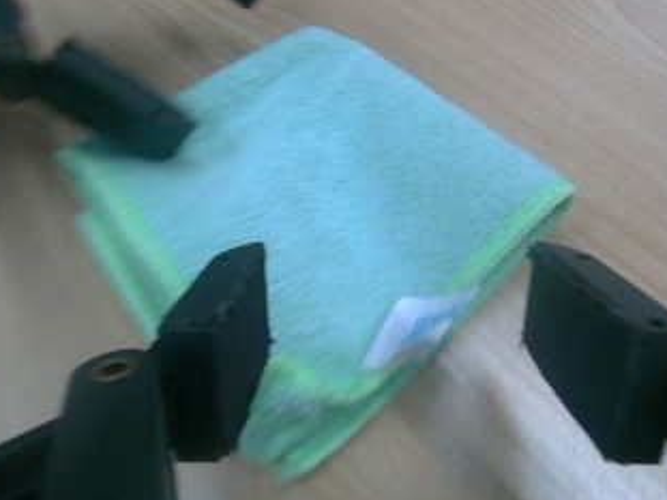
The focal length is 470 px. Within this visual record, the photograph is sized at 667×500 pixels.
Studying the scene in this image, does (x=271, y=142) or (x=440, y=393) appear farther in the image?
(x=271, y=142)

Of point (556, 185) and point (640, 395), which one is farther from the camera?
point (556, 185)

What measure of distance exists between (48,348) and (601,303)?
172mm

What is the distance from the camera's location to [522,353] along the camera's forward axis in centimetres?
13.6

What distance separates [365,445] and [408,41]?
0.177 meters

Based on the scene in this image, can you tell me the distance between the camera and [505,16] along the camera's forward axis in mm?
215

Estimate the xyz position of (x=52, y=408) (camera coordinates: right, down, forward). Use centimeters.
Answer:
(-9.0, 5.1, 15.4)

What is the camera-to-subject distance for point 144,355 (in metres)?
0.067

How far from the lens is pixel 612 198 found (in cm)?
15.6

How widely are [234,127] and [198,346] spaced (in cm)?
11.7

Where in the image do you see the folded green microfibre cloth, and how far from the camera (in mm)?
(333, 207), 156 mm

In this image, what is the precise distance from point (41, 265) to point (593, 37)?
248mm

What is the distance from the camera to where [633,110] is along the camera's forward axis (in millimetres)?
174

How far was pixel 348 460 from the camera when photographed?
130mm

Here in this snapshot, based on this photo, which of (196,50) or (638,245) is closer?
(638,245)

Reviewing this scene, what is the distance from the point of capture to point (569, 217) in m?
0.156

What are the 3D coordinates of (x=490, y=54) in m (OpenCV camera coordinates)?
(0.070, -0.087, 0.204)

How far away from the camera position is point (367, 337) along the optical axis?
135mm
